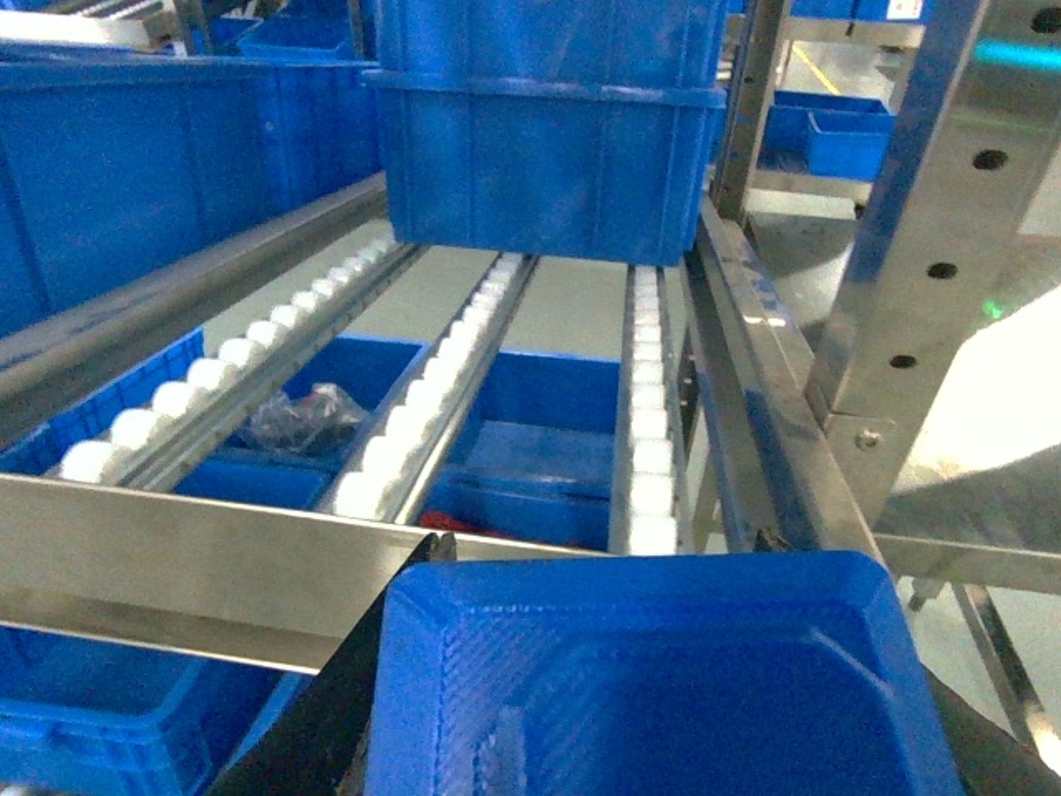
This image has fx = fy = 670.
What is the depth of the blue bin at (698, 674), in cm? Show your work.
Real span ≈ 5.0 cm
Edges: (378, 674), (922, 674)
Span in the image = 922 - 378 = 544 px
Distance = focal length · real span / span in the image = 670 · 5.0 / 544 = 6.2 cm
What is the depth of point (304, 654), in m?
0.31
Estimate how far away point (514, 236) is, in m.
0.71
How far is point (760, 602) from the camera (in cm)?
6.3
